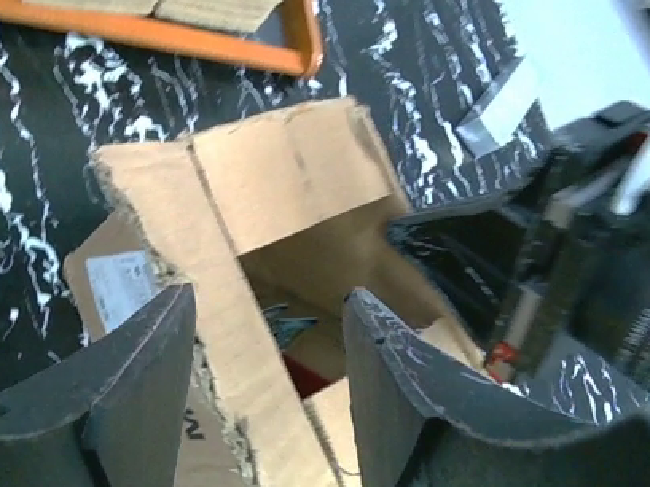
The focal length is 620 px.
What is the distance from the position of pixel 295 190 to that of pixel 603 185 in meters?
0.119

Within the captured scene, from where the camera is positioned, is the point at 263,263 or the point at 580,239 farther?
the point at 263,263

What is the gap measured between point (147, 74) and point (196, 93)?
0.044m

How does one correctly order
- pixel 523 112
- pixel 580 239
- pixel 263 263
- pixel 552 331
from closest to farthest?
pixel 580 239, pixel 552 331, pixel 263 263, pixel 523 112

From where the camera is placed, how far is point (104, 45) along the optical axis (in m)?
0.471

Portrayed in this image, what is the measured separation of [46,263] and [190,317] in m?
0.295

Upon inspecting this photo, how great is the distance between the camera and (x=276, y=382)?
229 mm

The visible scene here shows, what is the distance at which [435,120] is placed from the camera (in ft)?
2.294

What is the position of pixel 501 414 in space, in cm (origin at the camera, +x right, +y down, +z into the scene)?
(2.1, 2.0, 7.6)

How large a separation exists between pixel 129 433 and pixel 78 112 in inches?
16.01

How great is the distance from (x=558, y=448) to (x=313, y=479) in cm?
19.4

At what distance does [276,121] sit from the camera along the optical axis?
0.264 metres

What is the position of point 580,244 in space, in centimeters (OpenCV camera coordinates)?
(7.8, 0.0, 19.7)

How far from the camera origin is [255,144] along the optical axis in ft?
0.841

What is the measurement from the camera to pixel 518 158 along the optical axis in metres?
0.778

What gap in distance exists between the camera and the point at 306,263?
35.8 cm

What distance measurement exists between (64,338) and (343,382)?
0.746ft

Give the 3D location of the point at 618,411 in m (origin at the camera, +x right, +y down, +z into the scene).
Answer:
(0.339, 0.194, 0.753)

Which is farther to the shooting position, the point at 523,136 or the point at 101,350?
the point at 523,136

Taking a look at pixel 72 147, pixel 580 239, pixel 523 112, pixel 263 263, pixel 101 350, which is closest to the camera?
pixel 101 350

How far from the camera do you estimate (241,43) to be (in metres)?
0.524

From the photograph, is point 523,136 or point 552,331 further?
point 523,136

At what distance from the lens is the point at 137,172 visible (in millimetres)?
220
